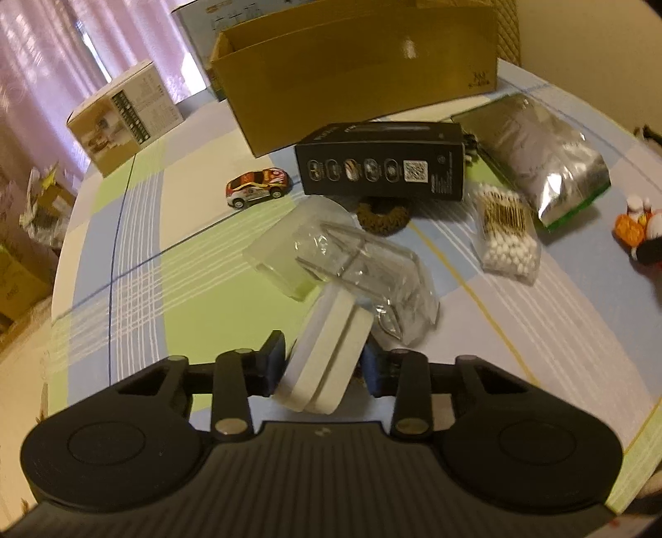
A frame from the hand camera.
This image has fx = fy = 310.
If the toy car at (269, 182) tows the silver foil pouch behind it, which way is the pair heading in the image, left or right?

left

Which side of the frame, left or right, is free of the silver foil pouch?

left

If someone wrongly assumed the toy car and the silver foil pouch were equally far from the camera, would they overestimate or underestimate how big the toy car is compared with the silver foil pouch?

underestimate

